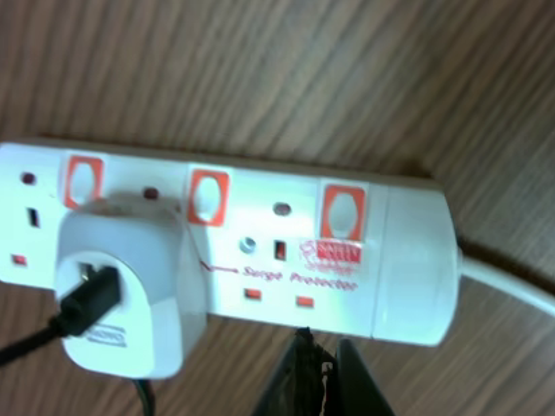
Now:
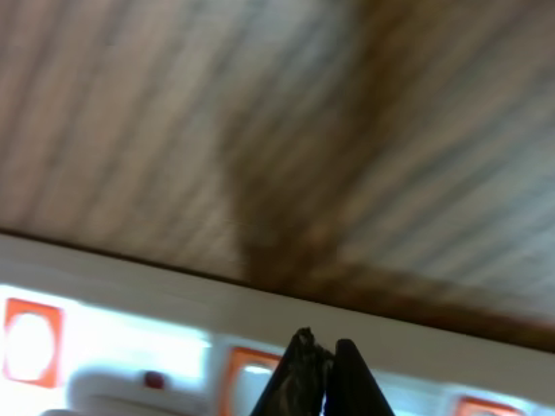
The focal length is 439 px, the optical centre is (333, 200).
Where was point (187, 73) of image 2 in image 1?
[139, 110]
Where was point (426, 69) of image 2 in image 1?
[241, 85]
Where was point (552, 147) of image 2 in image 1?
[312, 110]
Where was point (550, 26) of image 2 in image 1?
[287, 54]
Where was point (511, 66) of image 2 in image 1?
[277, 75]
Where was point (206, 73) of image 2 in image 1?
[147, 108]
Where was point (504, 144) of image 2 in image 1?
[289, 113]
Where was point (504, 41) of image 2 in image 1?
[270, 64]
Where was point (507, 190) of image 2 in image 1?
[300, 137]
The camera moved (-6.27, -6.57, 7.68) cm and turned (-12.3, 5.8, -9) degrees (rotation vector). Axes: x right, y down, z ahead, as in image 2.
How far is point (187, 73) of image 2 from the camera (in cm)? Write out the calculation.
In image 1: (139, 110)
Lens distortion: small
Corrected for the turn = (139, 110) rotated by (12.3, -5.8, 9) degrees = (91, -40)
Shift in y = -40 − 73 = -113 px
Pixels from centre = -40 − 200 = -240 px
Depth = (focal length × move down − pixels from centre × move ahead) ÷ shift = (439 × (-6.57) − (-240) × 7.68) ÷ (-113) = (-2884.23 − (-1843.2)) ÷ (-113) = -1041.03 ÷ (-113) = 9.2 cm
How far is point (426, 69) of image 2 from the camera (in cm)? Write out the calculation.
In image 1: (241, 85)
Lens distortion: small
Corrected for the turn = (241, 85) rotated by (12.3, -5.8, 9) degrees = (212, -47)
Shift in x = 212 − 426 = -214 px
Pixels from centre = 212 − 333 = -121 px
Depth = (focal length × move right − pixels from centre × move ahead) ÷ shift = (439 × (-6.27) − (-121) × 7.68) ÷ (-214) = (-2752.53 − (-929.28)) ÷ (-214) = -1823.25 ÷ (-214) = 8.5 cm
